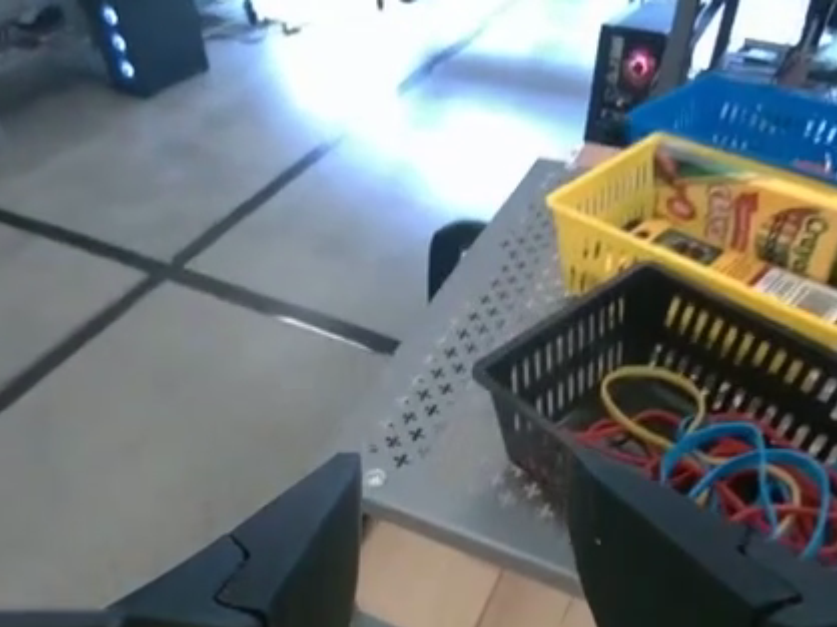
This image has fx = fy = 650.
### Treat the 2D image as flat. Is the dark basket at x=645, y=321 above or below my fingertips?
The dark basket at x=645, y=321 appears above the fingertips in the 2D image.

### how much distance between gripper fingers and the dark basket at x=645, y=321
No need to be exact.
Something like 22 cm.

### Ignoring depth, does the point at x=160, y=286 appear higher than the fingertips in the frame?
Yes.

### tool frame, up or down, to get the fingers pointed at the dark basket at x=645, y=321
Go down.

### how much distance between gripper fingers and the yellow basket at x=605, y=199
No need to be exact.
Something like 28 cm.

